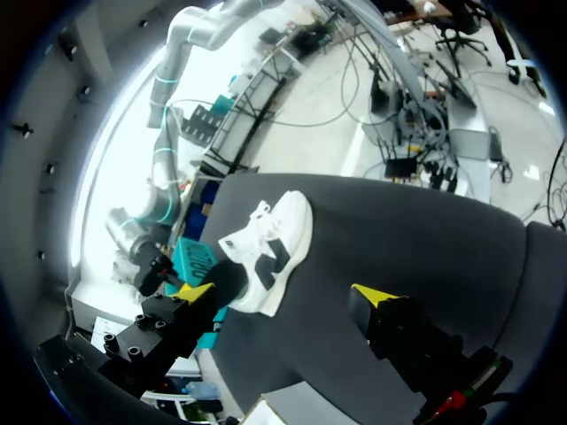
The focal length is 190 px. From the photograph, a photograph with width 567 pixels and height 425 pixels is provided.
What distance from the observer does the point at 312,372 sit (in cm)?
25.5

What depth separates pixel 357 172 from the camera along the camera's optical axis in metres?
1.285

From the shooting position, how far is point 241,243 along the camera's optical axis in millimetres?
348

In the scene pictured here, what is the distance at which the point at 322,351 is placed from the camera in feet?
0.866

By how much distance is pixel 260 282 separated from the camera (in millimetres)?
344

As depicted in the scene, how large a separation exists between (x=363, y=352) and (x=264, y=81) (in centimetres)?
422.5

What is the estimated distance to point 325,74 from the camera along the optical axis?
2.216 metres

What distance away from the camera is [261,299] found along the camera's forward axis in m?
0.346

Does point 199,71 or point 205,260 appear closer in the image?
point 205,260

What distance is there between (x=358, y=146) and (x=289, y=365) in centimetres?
148.7

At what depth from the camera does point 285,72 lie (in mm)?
3127

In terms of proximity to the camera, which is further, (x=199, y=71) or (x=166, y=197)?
(x=199, y=71)

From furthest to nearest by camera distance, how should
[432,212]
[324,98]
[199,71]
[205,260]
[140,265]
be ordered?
[199,71], [324,98], [205,260], [140,265], [432,212]

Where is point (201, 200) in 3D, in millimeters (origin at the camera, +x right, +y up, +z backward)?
(-1339, 268, -2822)

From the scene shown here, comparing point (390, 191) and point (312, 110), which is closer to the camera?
point (390, 191)

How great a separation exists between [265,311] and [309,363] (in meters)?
0.150

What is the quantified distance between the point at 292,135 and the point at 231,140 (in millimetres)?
1416

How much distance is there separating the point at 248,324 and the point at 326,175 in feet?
1.406

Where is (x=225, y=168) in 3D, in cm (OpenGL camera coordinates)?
(-104.0, 85.8, -312.9)

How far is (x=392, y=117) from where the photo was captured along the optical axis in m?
0.785

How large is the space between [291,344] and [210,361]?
2.635 meters

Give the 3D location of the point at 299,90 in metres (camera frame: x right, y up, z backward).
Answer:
(0.263, 2.130, -2.632)

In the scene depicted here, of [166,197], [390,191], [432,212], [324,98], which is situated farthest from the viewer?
[324,98]
